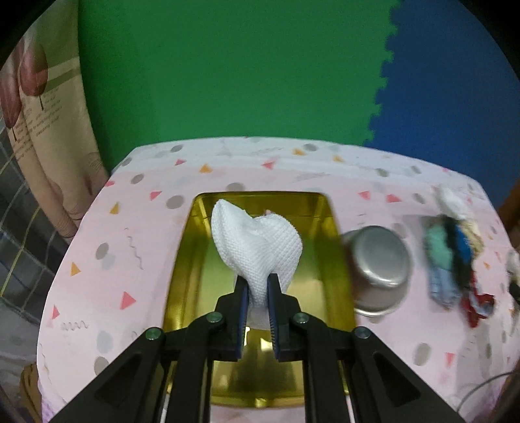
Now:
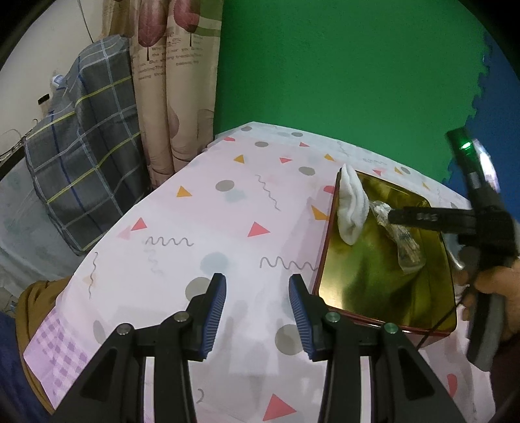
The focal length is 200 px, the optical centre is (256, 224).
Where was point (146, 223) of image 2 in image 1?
[58, 310]
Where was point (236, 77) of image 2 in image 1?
[109, 107]
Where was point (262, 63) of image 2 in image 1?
[127, 83]
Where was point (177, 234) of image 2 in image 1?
[77, 317]
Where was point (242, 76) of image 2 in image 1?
[114, 103]
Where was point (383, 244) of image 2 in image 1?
hidden
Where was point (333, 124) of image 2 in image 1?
[214, 121]
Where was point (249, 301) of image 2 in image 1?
hidden
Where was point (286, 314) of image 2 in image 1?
hidden
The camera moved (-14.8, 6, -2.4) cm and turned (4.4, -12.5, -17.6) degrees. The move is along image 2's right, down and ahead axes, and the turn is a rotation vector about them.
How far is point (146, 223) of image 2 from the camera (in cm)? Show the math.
Match in image 1: (58, 310)
Lens distortion: too large to triangulate
Depth by eye ≈ 26.3 cm
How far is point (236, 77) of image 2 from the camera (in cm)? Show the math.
Match in image 1: (109, 107)
Lens distortion: too large to triangulate
Depth by eye ≈ 50.0 cm
